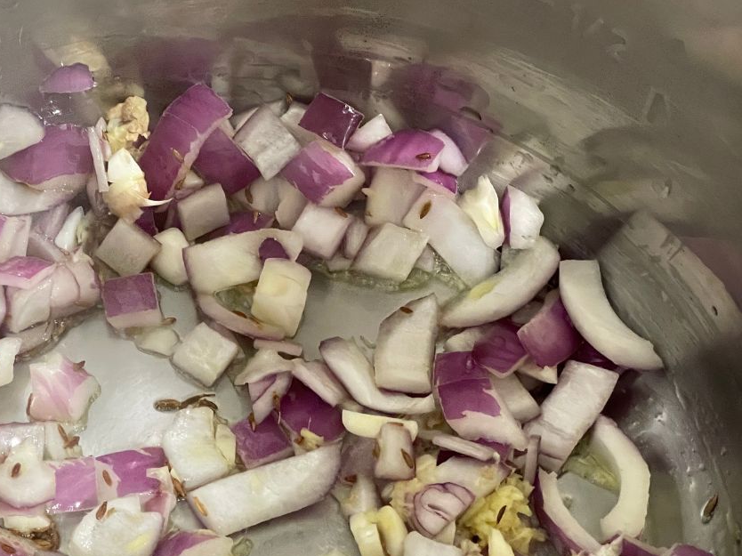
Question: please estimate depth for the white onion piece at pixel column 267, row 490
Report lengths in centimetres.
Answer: 27.1 cm.

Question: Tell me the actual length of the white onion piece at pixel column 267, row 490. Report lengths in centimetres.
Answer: 3.3 cm.

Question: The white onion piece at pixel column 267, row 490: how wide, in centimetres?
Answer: 1.1 cm.

